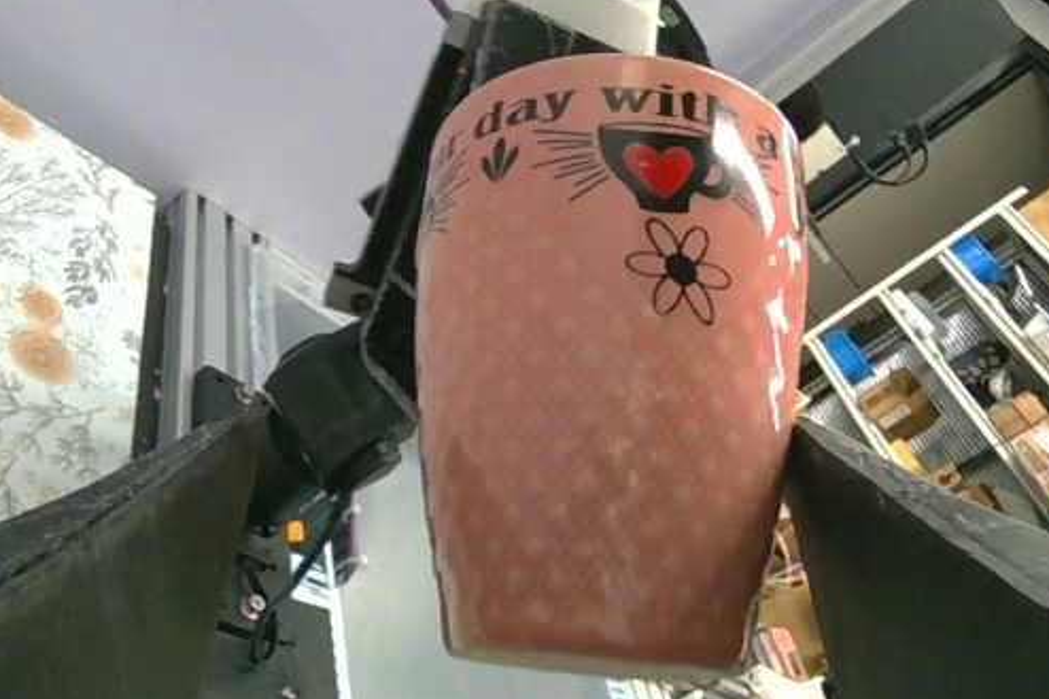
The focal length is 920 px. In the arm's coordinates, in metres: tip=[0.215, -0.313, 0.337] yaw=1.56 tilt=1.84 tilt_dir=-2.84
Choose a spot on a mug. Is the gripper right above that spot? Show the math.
Mug: at (610, 205)
Where the gripper would land: (511, 441)
Offset right in the image: about -0.023 m, ignoring height (the point only appears right of the landing spot because of the viewpoint)
Offset up in the image: about -0.009 m, ignoring height (the point only appears above the landing spot because of the viewpoint)
Image right, in the arm's axes = (cos(yaw), sin(yaw)) = (cos(1.56), sin(1.56)) = (0.011, 1.000)
Image up, in the arm's axes = (-sin(yaw), cos(yaw)) = (-1.000, 0.011)
Move = offset right * image right + offset up * image up = -0.023 * (0.011, 1.000) + (-0.009) * (-1.000, 0.011) = (0.009, -0.023) m
Target = tip + move = (0.215, -0.313) + (0.009, -0.023) = (0.224, -0.336) m
Length of the move = sqrt(0.009^2 + (-0.023)^2) = 0.025 m
Lined up (within 0.02 m)? 0.025 >= 0.02, so no
